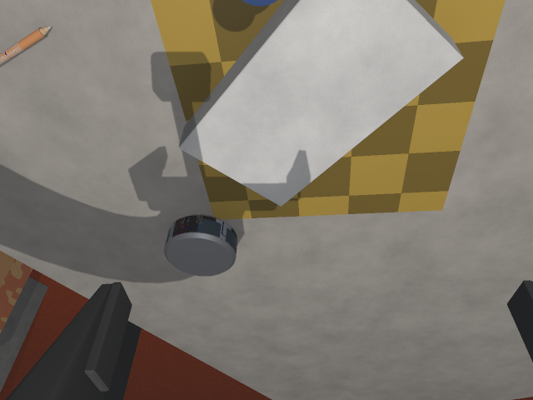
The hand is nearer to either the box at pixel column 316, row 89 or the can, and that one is the box.
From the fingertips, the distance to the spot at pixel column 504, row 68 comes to 328mm.
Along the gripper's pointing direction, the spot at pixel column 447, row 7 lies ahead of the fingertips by 262mm.
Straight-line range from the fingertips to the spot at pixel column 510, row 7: 311mm.
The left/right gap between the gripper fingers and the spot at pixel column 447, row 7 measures 118mm right.
